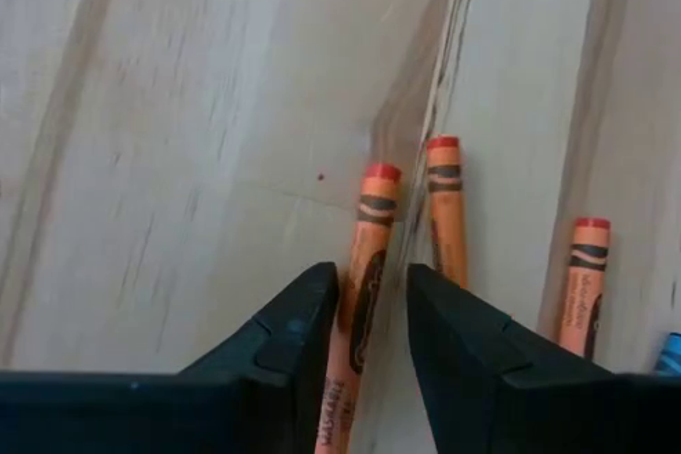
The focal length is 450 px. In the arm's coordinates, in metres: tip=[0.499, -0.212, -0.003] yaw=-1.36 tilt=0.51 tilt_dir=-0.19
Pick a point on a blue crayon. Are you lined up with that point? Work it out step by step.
Blue crayon: pixel (678, 355)
Spot straight below the gripper: (371, 287)
Offset right in the image ≈ 0.089 m
Offset up in the image ≈ -0.020 m
Image right, in the arm's axes = (cos(yaw), sin(yaw)) = (cos(-1.36), sin(-1.36)) = (0.209, -0.978)
Image up, in the arm's axes = (-sin(yaw), cos(yaw)) = (0.978, 0.209)
Move = offset right * image right + offset up * image up = 0.089 * (0.209, -0.978) + (-0.020) * (0.978, 0.209) = (-0.001, -0.091) m
Target = tip + move = (0.499, -0.212) + (-0.001, -0.091) = (0.498, -0.303) m
Length of the move = sqrt((-0.001)^2 + (-0.091)^2) = 0.091 m
Lined up (within 0.02 m)? 0.091 >= 0.02, so no
